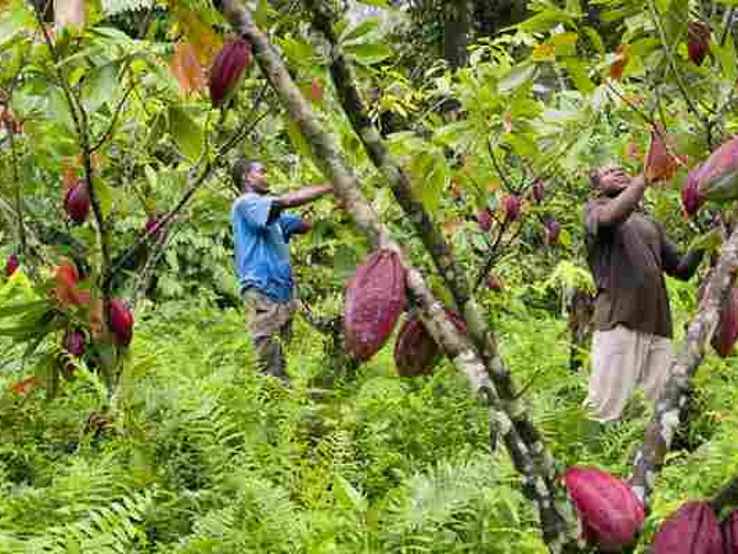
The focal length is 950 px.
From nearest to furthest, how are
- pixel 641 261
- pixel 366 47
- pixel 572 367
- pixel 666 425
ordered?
pixel 666 425 < pixel 366 47 < pixel 641 261 < pixel 572 367

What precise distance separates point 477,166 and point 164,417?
1.45 metres

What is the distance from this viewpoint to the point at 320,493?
262cm

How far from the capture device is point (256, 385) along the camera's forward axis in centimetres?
339

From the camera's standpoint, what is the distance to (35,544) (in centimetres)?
209

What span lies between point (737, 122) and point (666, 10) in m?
0.73

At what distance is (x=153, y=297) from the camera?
23.6 feet

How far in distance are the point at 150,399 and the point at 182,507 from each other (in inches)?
23.0

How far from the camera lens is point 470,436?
3379mm

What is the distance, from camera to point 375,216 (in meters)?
0.71

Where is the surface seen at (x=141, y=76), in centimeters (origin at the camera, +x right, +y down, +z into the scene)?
(-66, -58, 281)

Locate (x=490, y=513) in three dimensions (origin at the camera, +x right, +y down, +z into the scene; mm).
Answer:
(307, 594, 2369)

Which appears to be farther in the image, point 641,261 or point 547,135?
point 641,261

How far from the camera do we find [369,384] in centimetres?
361

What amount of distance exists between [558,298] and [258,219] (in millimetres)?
3452

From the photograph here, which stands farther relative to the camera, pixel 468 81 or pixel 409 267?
pixel 468 81

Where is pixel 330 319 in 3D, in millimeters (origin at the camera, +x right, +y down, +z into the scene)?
(-167, 183, 4125)

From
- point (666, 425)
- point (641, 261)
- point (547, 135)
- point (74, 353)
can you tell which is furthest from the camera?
point (641, 261)

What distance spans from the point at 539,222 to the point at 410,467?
6.07 feet

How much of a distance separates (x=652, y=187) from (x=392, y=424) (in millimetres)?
1240

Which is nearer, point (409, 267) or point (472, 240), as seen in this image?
point (409, 267)

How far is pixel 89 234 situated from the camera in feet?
9.55

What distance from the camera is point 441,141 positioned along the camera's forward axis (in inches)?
73.4
